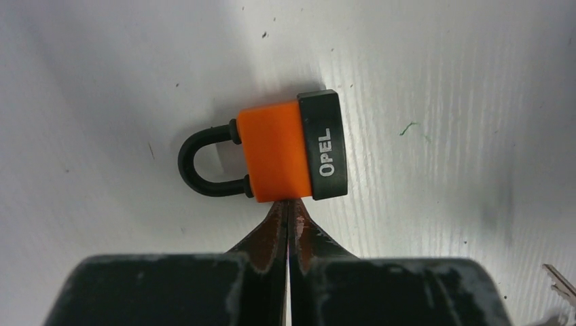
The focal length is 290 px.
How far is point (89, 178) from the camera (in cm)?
13.4
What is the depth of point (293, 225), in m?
0.104
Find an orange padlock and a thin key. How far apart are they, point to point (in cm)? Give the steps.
Orange padlock: pixel (289, 134), depth: about 11.7 cm
Thin key: pixel (560, 288), depth: about 20.2 cm
Gap in the image plane: about 21.2 cm
Depth gap = 20.2 - 11.7 = 8.5 cm
Total distance = sqrt(gap in the image plane^2 + depth gap^2) = sqrt(21.2^2 + 8.5^2) = 22.8 cm
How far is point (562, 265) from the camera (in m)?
0.194
